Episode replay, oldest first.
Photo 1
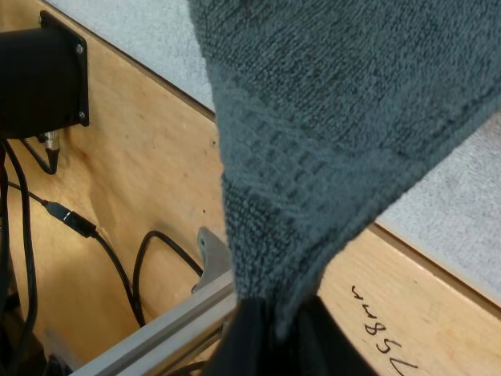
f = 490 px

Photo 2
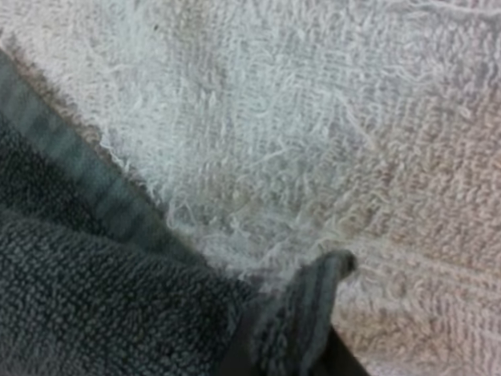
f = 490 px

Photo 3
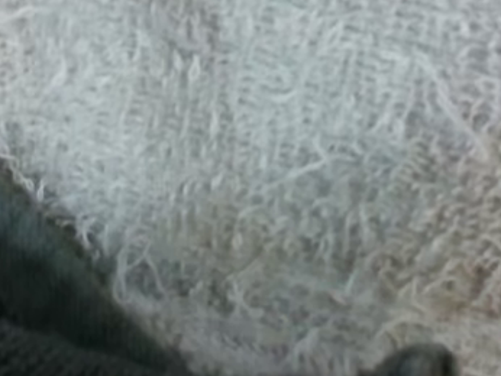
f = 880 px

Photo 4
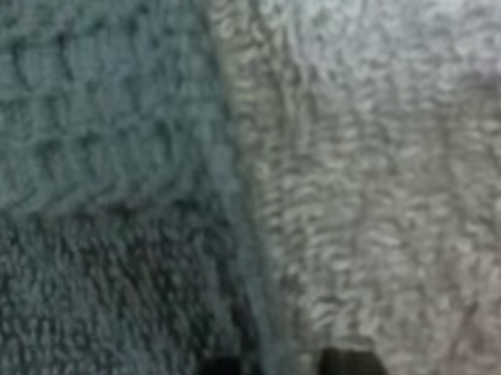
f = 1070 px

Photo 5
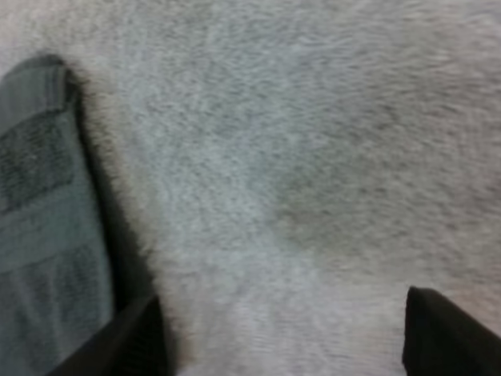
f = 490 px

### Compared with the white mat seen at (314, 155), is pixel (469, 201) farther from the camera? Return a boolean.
false

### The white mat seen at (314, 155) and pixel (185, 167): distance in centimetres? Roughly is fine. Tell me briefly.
Around 5 cm.

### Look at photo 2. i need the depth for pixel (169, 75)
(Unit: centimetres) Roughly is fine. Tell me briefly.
About 14 cm from the camera.

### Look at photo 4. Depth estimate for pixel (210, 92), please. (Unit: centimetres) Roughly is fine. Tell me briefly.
The depth is 12 cm.

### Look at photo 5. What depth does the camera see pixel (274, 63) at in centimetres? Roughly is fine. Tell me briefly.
Looks like 15 cm.

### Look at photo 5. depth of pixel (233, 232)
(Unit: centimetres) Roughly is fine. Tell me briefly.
It's about 17 cm away.

